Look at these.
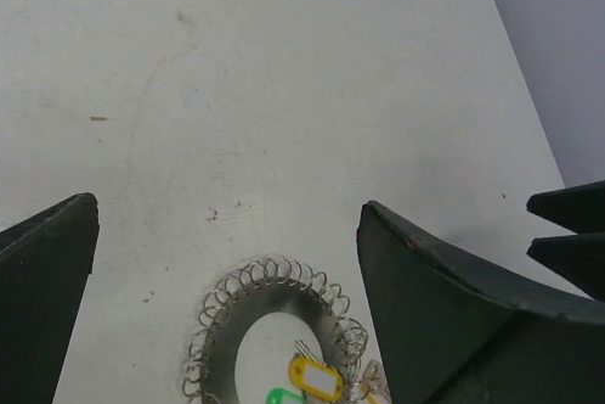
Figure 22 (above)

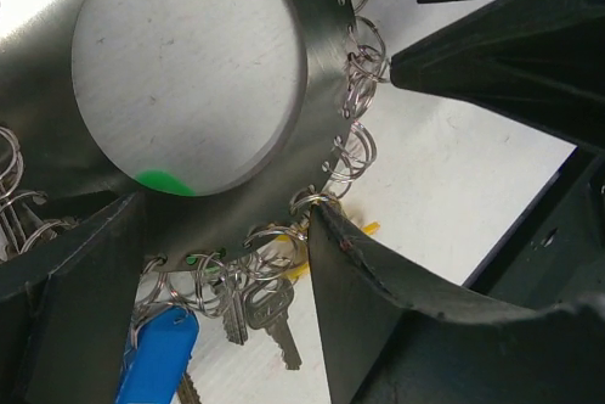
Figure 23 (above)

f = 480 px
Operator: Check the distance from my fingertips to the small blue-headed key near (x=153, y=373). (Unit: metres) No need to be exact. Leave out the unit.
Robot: 0.07
